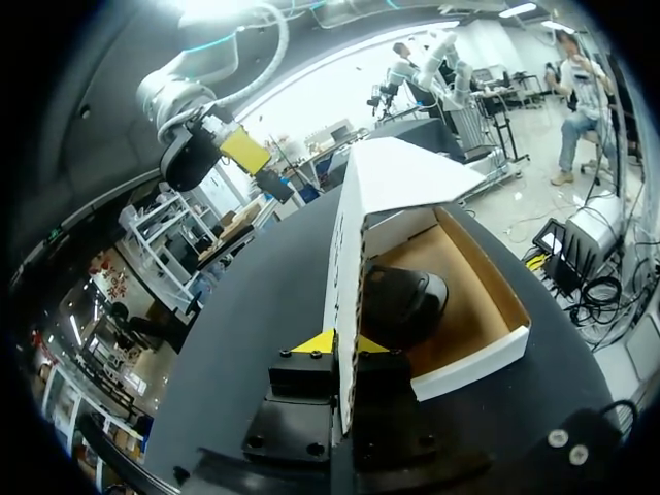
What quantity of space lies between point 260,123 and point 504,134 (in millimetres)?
4529

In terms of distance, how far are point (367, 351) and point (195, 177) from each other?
0.877 feet

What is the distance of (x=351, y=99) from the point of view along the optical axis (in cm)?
359.2

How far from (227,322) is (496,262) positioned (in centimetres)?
48.0

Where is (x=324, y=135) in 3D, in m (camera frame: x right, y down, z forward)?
(-0.310, -2.457, 3.998)

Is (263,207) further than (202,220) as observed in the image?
No

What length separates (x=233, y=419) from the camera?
19.1cm

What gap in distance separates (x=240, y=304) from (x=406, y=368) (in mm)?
442

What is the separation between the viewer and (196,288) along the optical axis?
2537mm

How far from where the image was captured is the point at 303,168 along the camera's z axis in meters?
4.166

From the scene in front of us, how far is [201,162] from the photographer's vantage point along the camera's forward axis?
204 millimetres

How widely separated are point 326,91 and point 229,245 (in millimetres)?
3879

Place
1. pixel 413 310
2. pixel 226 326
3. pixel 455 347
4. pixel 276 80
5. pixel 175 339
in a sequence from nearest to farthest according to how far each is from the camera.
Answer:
1. pixel 455 347
2. pixel 413 310
3. pixel 226 326
4. pixel 175 339
5. pixel 276 80

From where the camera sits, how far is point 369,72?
304.4 cm

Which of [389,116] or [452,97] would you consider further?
[389,116]

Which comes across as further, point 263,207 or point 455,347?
point 263,207

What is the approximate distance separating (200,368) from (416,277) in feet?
1.376

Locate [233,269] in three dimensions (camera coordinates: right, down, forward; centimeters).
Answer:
(-36.7, 5.2, 69.1)

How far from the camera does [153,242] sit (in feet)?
7.295

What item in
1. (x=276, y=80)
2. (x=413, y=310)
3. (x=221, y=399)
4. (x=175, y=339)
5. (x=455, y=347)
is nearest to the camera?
(x=455, y=347)

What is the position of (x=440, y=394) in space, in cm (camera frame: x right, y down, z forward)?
(6.9, 9.5, 11.4)

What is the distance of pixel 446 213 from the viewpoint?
0.238 metres

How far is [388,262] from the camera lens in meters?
0.277
